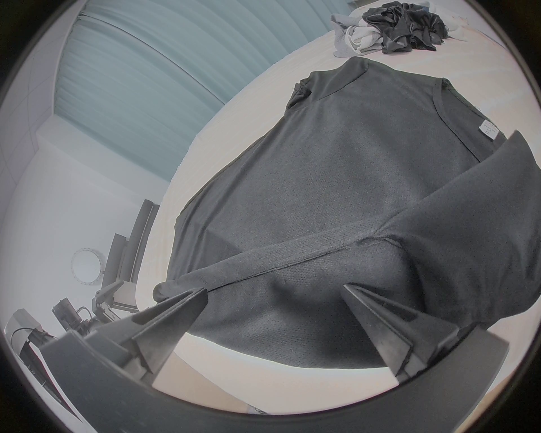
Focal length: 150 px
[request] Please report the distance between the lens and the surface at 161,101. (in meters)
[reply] Its depth is about 1.059 m.
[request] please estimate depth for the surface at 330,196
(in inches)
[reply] The camera is 4.9 in from the surface at 330,196.
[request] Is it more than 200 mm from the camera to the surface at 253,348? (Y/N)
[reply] N
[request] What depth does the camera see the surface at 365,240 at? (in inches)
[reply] Maybe 3.7 in.
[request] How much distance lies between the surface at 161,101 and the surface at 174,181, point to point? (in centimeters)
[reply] Best guess: 117.6 cm.
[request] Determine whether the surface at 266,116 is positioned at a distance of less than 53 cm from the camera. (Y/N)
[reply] Y
